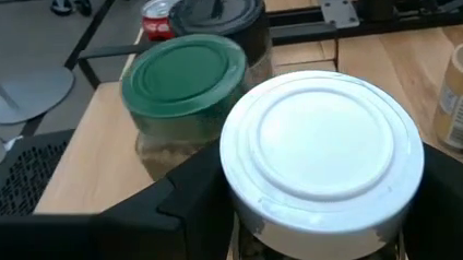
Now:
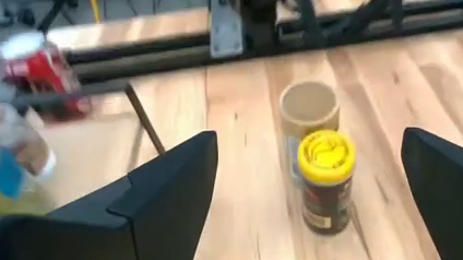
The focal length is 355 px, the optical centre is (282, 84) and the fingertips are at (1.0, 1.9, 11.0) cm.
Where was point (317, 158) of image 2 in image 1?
out of view
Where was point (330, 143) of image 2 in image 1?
out of view
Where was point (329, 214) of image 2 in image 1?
out of view
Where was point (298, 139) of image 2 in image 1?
out of view
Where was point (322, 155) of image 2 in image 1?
out of view
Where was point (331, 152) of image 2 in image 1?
out of view
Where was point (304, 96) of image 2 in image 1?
out of view
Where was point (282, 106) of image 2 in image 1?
[457, 64]
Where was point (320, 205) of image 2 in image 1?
out of view
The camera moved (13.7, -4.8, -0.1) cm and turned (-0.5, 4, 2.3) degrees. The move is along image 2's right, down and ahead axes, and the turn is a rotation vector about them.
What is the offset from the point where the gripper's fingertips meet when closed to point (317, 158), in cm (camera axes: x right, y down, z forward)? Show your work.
In image 1: out of view, so can't triangulate
Depth by eye: about 29.0 cm
Right of the camera = (x - centre x) * depth / focal length = (317 - 282) * 29.0 / 355 = 2.9 cm
Down from the camera = (y - centre y) * depth / focal length = (158 - 84) * 29.0 / 355 = 6.0 cm
Offset = (right, down, depth) - fingertips = (2.9, 6.0, 29.0) - (1.0, 1.9, 11.0) = (1.9, 4.1, 18.0) cm
Between the fingers? no
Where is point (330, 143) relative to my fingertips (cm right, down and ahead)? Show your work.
In image 1: out of view, so can't triangulate
Depth by eye: about 29.9 cm
Right of the camera = (x - centre x) * depth / focal length = (330 - 282) * 29.9 / 355 = 4.0 cm
Down from the camera = (y - centre y) * depth / focal length = (143 - 84) * 29.9 / 355 = 5.0 cm
Offset = (right, down, depth) - fingertips = (4.0, 5.0, 29.9) - (1.0, 1.9, 11.0) = (3.0, 3.1, 18.9) cm
Between the fingers? no
